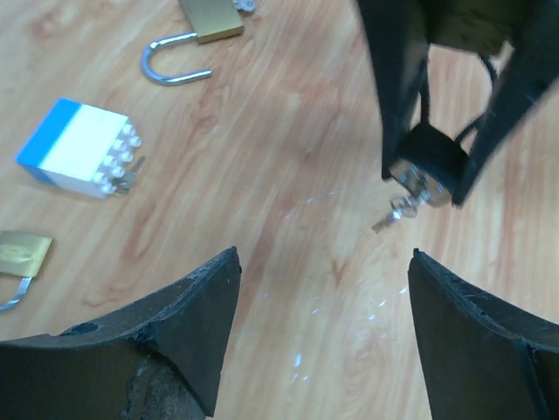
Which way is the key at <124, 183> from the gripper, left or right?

left

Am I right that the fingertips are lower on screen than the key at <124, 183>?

yes

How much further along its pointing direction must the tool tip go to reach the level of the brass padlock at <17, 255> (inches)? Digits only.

2.6

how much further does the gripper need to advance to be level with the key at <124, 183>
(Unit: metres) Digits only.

0.138

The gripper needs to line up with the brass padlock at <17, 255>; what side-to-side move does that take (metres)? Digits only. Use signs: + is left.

+0.225

